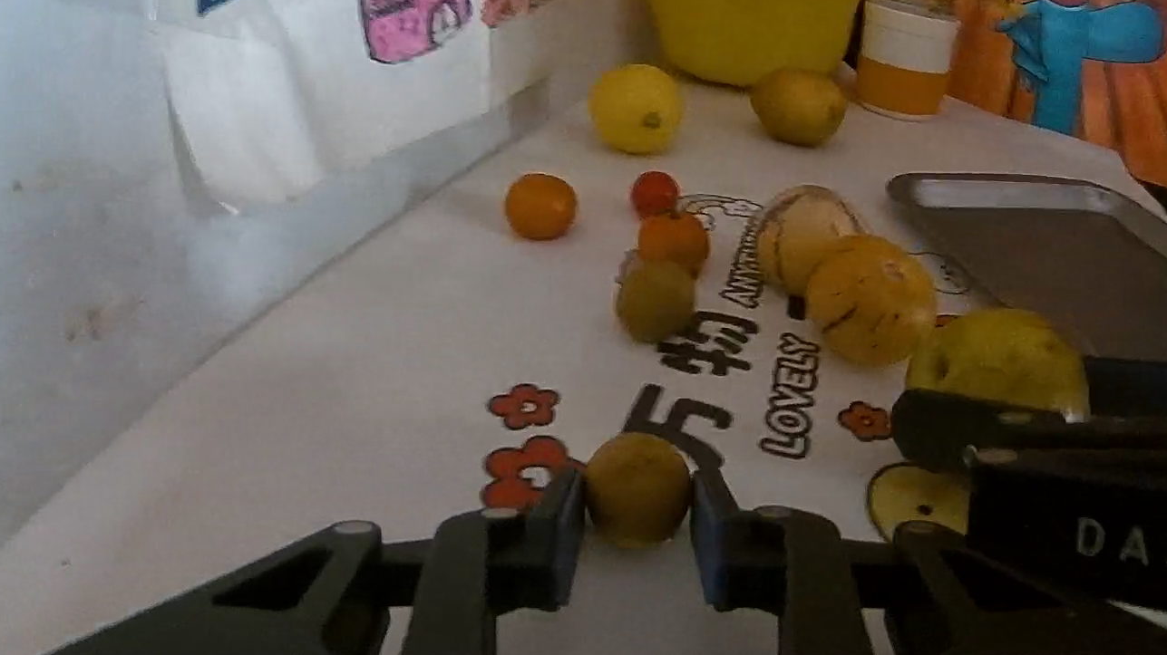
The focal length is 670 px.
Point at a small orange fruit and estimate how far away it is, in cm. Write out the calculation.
Pixel: (538, 202)
Opposite edges: (504, 206), (576, 206)
Size in pixels = 576 − 504 = 72 px
Real size ≈ 3.2 cm
Distance = focal length × real size / size in pixels = 670 × 3.2 / 72 = 29.8 cm
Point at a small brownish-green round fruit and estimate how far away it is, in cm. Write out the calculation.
Pixel: (638, 480)
Opposite edges: (637, 433), (637, 546)
Size in pixels = 546 − 433 = 113 px
Real size ≈ 2.5 cm
Distance = focal length × real size / size in pixels = 670 × 2.5 / 113 = 14.8 cm
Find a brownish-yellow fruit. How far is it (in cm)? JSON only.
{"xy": [870, 296], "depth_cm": 21.2}
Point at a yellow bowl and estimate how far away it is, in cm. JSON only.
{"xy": [734, 34], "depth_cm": 48.6}
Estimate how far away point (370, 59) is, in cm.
25.1
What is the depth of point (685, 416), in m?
0.204
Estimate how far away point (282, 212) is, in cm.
23.7
